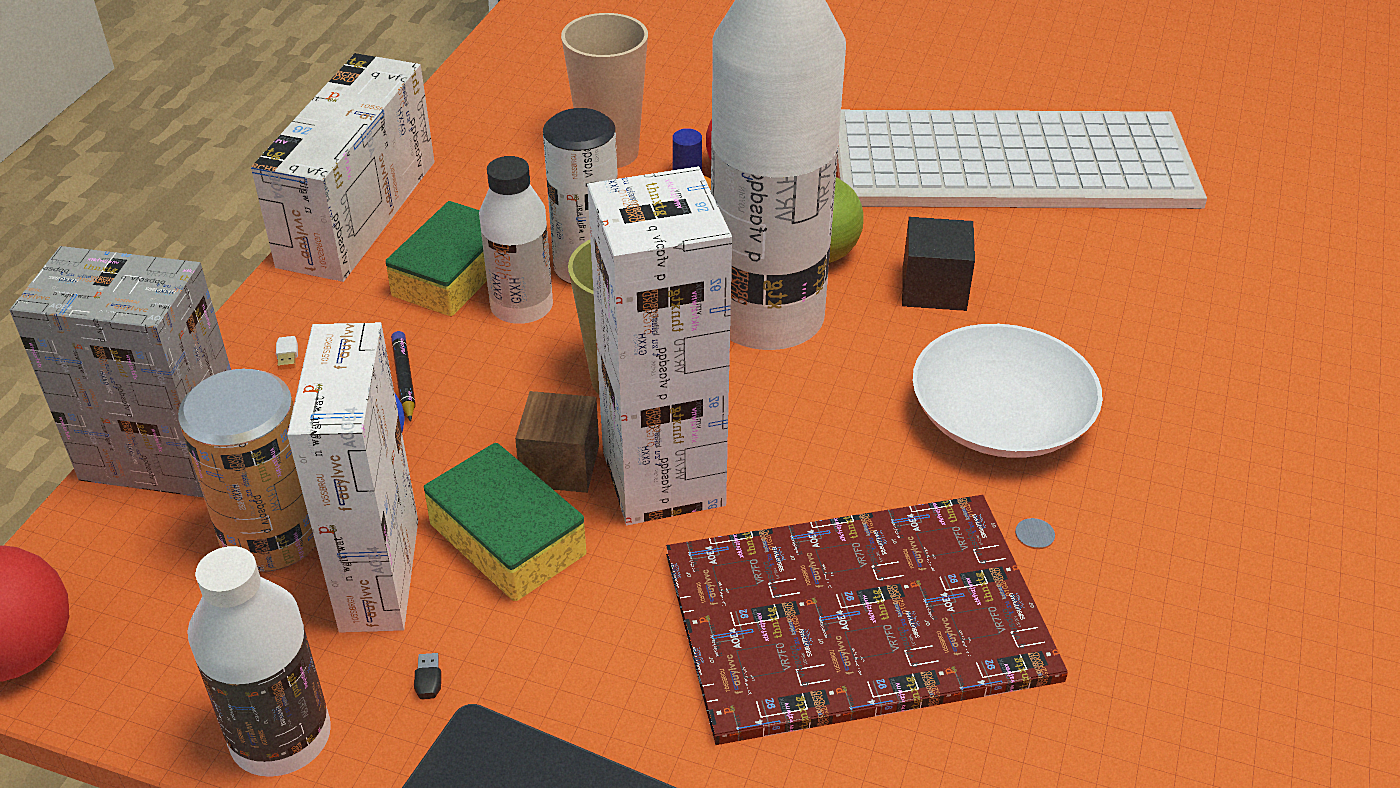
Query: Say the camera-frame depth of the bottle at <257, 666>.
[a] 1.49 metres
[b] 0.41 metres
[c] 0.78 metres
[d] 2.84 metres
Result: c
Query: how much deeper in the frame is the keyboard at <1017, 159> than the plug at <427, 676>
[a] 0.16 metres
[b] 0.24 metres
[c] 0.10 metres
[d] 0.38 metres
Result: d
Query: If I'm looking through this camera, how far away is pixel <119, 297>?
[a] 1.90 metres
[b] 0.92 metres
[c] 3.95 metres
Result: b
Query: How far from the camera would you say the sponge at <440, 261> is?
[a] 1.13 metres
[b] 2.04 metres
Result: a
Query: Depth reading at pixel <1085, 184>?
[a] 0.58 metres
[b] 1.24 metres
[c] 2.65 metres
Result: b
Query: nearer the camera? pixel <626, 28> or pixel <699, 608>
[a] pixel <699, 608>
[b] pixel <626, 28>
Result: a
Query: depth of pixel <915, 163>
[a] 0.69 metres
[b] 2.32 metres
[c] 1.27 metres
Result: c
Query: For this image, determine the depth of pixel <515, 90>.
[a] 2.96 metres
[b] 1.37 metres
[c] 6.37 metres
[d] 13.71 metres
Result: b
